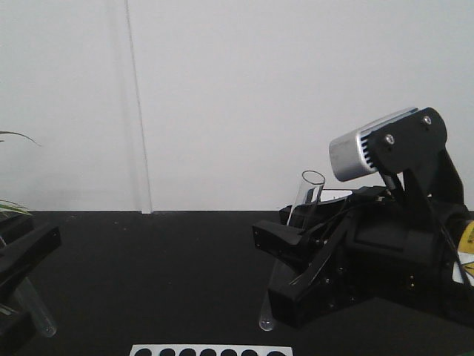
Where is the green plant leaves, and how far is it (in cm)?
(6, 207), 56.0 cm
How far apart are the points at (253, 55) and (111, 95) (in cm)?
35.3
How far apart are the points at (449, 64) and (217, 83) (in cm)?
53.8
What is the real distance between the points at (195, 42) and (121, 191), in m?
0.439
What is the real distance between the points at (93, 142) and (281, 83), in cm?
49.5
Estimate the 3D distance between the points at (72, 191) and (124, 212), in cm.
15.1
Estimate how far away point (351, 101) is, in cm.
88.2
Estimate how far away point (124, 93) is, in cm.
87.4
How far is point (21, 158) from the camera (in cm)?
94.3
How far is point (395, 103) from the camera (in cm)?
89.0
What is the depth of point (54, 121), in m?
0.905
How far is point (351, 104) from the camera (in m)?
0.888
